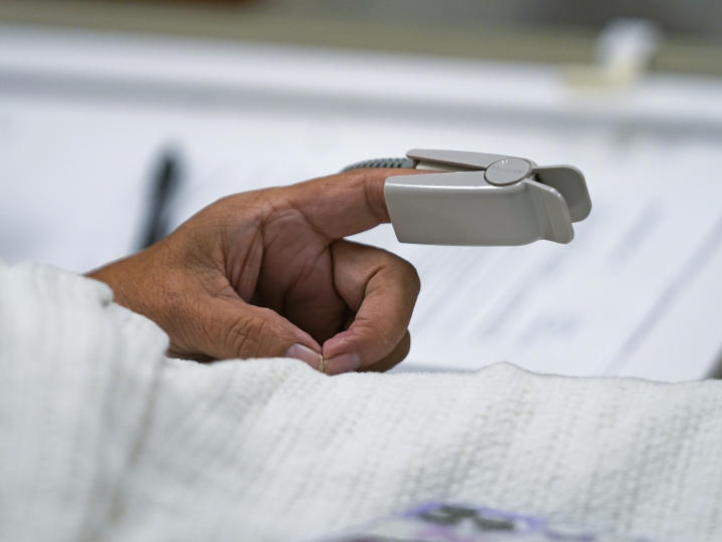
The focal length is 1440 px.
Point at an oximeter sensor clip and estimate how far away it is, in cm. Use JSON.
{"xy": [481, 199], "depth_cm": 41.9}
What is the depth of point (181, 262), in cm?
48.0
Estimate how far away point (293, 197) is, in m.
0.47
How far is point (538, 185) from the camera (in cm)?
41.1
